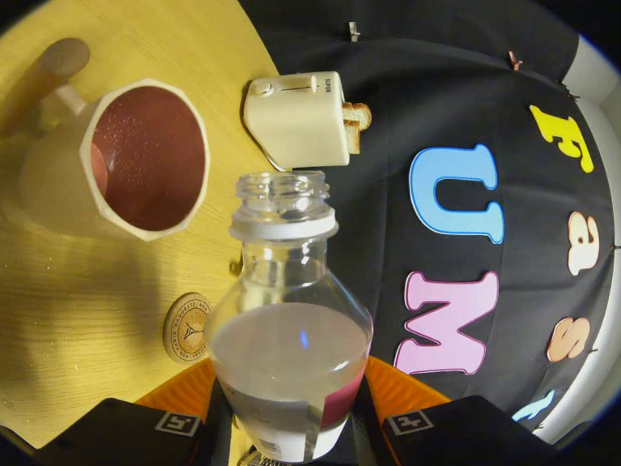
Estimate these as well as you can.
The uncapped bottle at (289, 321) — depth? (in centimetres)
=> Estimated at 8.4 centimetres.
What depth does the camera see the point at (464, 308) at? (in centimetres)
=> Somewhere near 63.8 centimetres.
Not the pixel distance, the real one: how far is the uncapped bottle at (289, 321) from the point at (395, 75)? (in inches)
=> Somewhere around 39.9 inches.
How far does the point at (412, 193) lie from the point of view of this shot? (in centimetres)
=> I'd estimate 70.2 centimetres.
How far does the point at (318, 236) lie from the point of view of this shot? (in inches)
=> I'd estimate 3.3 inches.
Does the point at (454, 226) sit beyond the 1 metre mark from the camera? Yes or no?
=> no
